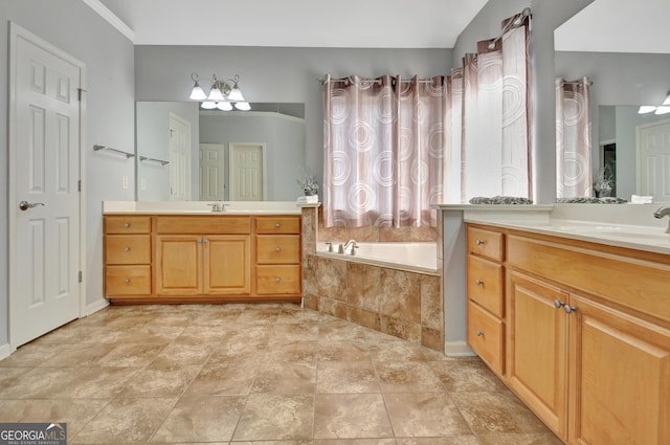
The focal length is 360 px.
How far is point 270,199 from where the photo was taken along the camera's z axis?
3.69 meters

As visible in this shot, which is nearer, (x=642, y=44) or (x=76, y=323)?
(x=642, y=44)

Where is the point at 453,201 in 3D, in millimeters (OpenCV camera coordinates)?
(1139, -201, 3453)

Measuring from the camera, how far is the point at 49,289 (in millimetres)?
2539

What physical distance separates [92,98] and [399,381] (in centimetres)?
319

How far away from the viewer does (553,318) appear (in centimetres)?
130

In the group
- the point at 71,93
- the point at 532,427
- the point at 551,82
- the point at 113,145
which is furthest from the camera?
the point at 113,145

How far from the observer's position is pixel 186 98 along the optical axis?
12.1 feet

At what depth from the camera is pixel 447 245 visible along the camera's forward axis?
2146 mm

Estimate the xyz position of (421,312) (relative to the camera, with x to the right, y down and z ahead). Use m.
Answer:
(0.55, 0.58, 2.30)

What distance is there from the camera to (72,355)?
85.4 inches

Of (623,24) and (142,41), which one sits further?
(142,41)

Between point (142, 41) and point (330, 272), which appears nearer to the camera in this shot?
point (330, 272)

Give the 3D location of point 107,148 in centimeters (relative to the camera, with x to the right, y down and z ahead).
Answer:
(-198, -65, 313)

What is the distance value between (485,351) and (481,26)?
264 centimetres

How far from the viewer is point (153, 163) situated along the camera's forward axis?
3.67m

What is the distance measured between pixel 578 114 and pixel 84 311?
3.70 metres

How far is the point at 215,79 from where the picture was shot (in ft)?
12.0

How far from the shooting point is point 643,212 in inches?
61.6

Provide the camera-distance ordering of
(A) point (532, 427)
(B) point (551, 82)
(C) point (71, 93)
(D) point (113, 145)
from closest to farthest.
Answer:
1. (A) point (532, 427)
2. (B) point (551, 82)
3. (C) point (71, 93)
4. (D) point (113, 145)

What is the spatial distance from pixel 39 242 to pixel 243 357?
163 centimetres

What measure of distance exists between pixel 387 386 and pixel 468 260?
85cm

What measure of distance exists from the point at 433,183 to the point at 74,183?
307cm
